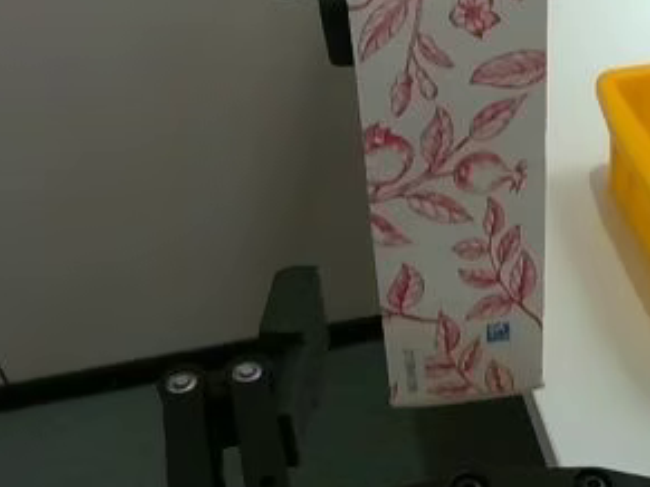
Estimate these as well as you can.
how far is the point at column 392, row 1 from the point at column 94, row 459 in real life 124.8 centimeters
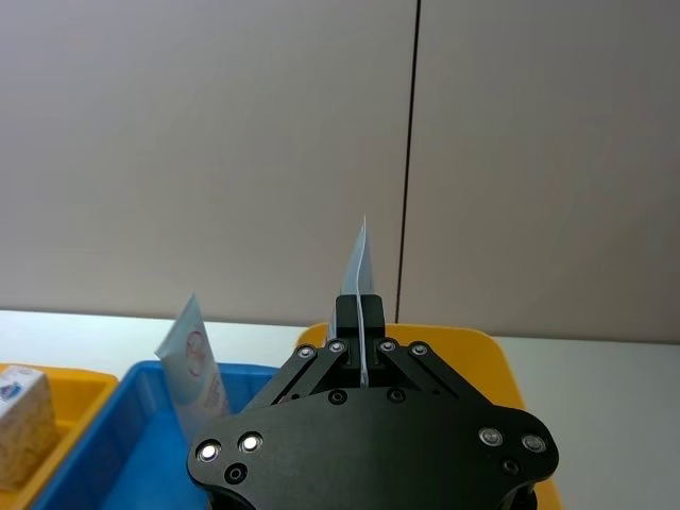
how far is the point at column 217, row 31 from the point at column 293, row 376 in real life 42.0 centimeters
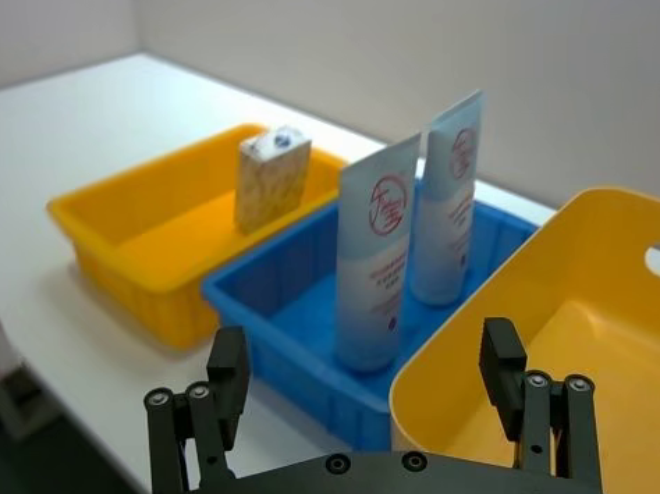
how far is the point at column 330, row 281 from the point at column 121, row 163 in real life 35.1 centimeters
